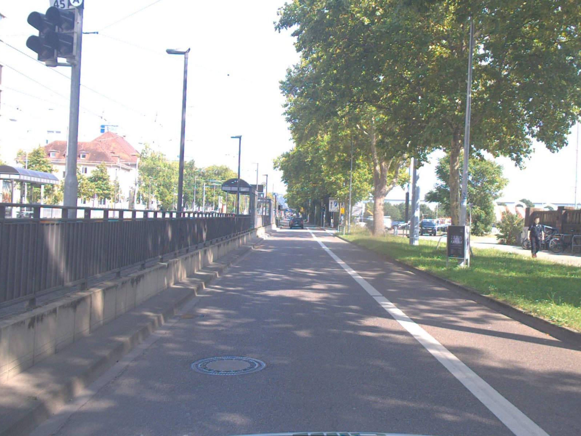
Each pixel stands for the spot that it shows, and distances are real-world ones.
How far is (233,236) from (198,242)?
901cm

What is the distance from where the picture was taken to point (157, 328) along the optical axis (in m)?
8.10

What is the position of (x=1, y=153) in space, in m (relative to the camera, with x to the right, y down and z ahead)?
(-26.99, -5.74, 55.65)

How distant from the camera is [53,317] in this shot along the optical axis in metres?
5.72

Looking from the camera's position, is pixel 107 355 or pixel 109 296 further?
pixel 109 296

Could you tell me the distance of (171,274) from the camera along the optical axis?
1146 cm

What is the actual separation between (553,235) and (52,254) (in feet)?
91.5

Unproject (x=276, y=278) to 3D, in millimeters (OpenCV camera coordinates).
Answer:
(-363, 1436, 14768)

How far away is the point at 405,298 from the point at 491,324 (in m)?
2.83

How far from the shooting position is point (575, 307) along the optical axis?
8.90 m

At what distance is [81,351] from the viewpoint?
5.98 meters

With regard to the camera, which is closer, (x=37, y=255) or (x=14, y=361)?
(x=14, y=361)

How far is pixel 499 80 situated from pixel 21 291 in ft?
63.3

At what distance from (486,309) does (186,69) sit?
8.53 m

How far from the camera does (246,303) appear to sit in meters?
10.5

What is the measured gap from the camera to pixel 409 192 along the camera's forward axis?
33.1 metres

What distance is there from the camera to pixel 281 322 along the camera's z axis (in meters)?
8.72

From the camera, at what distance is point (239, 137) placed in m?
29.0

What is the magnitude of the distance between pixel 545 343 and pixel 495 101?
737 inches

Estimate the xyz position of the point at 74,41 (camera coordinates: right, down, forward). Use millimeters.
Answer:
(-2494, -1952, 6861)

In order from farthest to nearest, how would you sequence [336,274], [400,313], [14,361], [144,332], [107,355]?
[336,274]
[400,313]
[144,332]
[107,355]
[14,361]

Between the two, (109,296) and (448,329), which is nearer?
(109,296)

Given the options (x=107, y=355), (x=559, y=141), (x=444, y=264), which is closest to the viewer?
(x=107, y=355)
